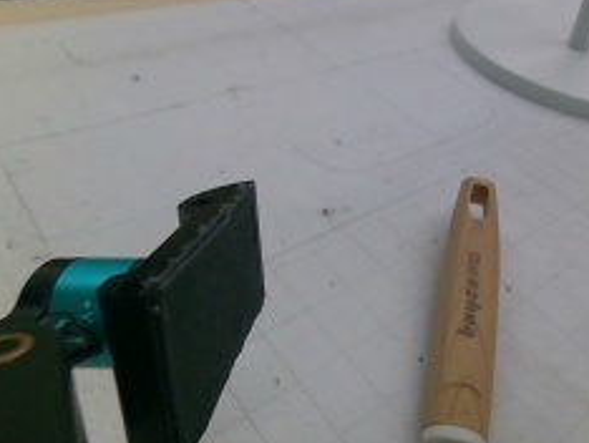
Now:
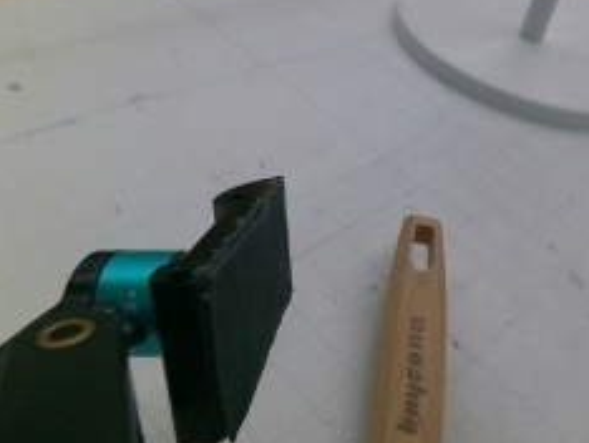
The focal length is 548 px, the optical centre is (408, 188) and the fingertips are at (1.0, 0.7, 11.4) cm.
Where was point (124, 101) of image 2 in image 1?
[223, 91]
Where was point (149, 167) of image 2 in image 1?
[245, 141]
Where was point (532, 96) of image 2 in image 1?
[579, 95]
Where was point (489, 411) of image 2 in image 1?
[538, 340]
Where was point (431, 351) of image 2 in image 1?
[486, 280]
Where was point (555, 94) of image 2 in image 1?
out of view
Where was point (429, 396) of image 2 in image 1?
[484, 312]
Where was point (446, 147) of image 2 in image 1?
[500, 135]
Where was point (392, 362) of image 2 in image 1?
[453, 286]
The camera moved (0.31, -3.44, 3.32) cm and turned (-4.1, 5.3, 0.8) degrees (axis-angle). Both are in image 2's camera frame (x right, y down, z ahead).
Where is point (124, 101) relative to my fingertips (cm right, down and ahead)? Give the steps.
Same point in image 1: (223, 91)
Lens distortion: small
With the camera's turn undone = (223, 91) rotated by (4.1, -5.3, -0.8) degrees = (159, 49)
Shift in y = 49 - 101 = -52 px
Pixels from centre = 49 - 188 = -139 px
Depth = (focal length · move down - pixels from centre · move ahead) / shift = (548 · (-3.44) - (-139) · 3.32) / (-52) = (-1885.12 - (-461.48)) / (-52) = -1423.64 / (-52) = 27.4 cm
Right of the camera = (x - centre x) · depth / focal length = (124 - 408) · 27.4 / 548 = -14.2 cm
Down from the camera = (y - centre y) · depth / focal length = (101 - 188) · 27.4 / 548 = -4.3 cm
From the fingertips = (right, down, depth) - fingertips = (-14.2, -4.3, 27.4) - (1.0, 0.7, 11.4) = (-15.2, -5.0, 16.0) cm
Between the fingers? no
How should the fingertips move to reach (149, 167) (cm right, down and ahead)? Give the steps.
Same point in image 1: (245, 141)
Lens distortion: small
With the camera's turn undone = (245, 141) rotated by (4.1, -5.3, -0.8) degrees = (185, 102)
Shift in y = 102 - 167 = -65 px
Pixels from centre = 102 - 188 = -86 px
Depth = (focal length · move down - pixels from centre · move ahead) / shift = (548 · (-3.44) - (-86) · 3.32) / (-65) = (-1885.12 - (-285.52)) / (-65) = -1599.6 / (-65) = 24.6 cm
Right of the camera = (x - centre x) · depth / focal length = (149 - 408) · 24.6 / 548 = -11.6 cm
Down from the camera = (y - centre y) · depth / focal length = (167 - 188) · 24.6 / 548 = -0.9 cm
From the fingertips = (right, down, depth) - fingertips = (-11.6, -0.9, 24.6) - (1.0, 0.7, 11.4) = (-12.6, -1.6, 13.2) cm
Between the fingers? no
